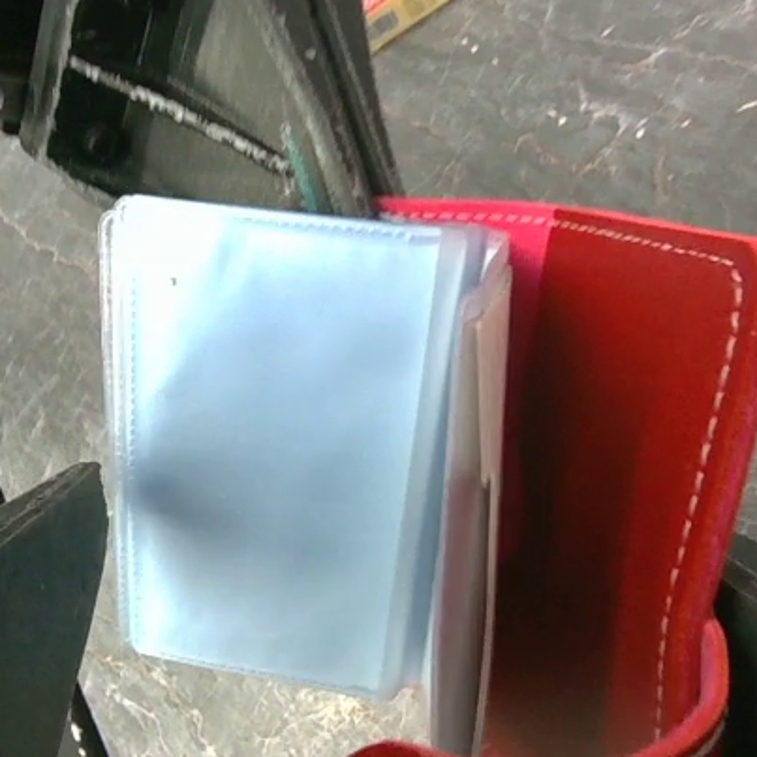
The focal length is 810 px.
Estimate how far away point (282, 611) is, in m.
0.15
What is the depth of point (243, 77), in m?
0.15
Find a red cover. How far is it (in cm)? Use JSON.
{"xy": [648, 299], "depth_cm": 10.3}
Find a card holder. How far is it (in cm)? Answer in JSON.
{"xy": [284, 327], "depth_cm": 13.6}
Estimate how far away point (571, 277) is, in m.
0.12
